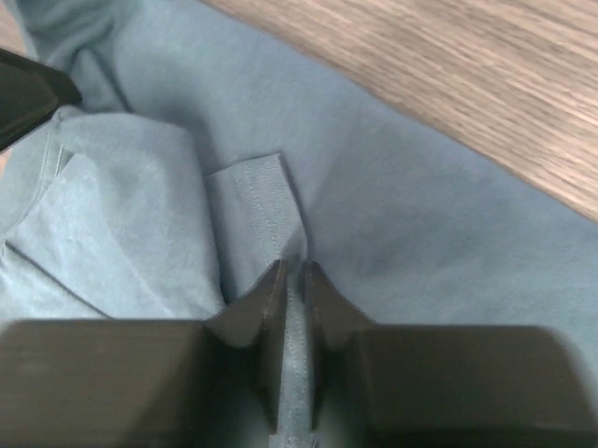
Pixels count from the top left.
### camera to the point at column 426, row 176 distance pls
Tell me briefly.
The range from the camera to the point at column 426, row 176 is 13.1 cm.

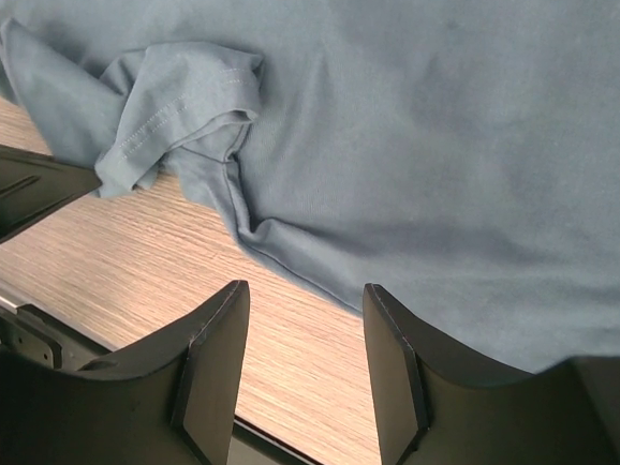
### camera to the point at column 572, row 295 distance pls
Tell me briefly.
The range from the camera to the point at column 572, row 295 is 18.7 cm.

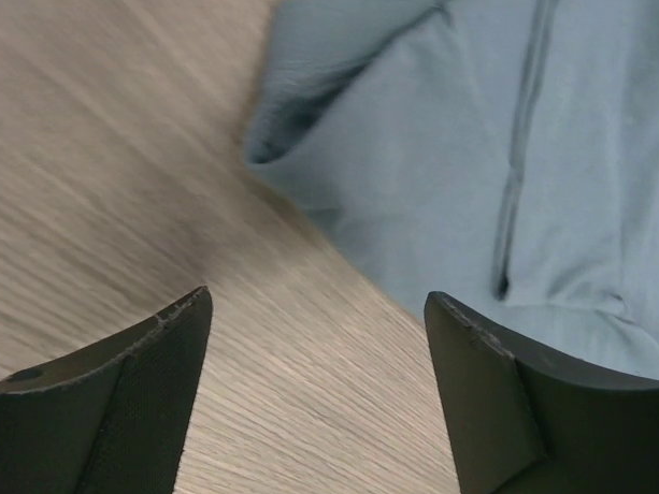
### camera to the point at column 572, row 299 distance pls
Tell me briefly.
The range from the camera to the point at column 572, row 299 is 26.5 cm.

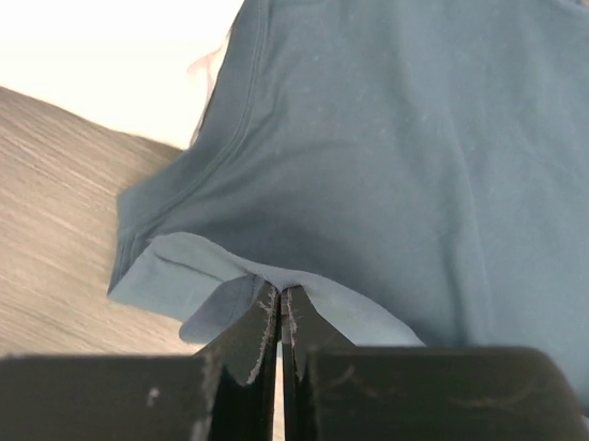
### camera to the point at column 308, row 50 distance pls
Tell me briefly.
The range from the camera to the point at column 308, row 50 is 31.4 cm.

